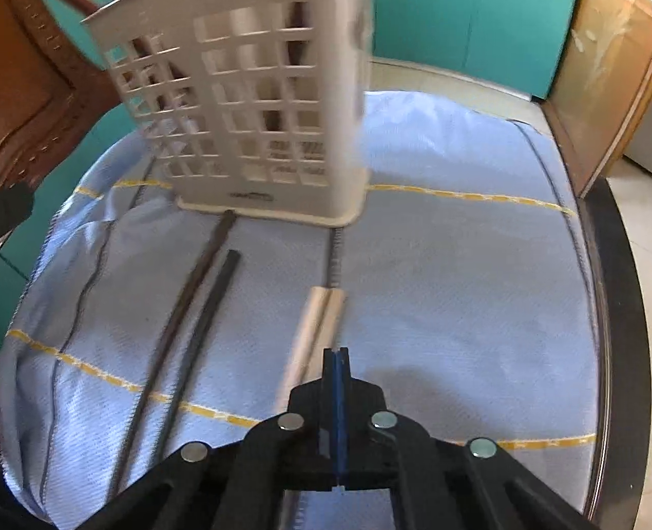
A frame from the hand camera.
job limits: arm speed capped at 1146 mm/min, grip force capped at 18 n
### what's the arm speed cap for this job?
1146 mm/min

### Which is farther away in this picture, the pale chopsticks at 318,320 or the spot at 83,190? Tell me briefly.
It would be the spot at 83,190.

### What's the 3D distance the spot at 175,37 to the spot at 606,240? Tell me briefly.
Approximately 109.2 cm.

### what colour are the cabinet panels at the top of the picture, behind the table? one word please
teal

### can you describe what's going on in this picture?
a black gripper is reaching over a round table covered with a light blue cloth that has yellow and dark lines on it. a pair of dark sticks and a pair of pale wooden sticks lie on the cloth, with a plastic basket standing behind them. there's a carved wooden chair and teal surfaces in the background.

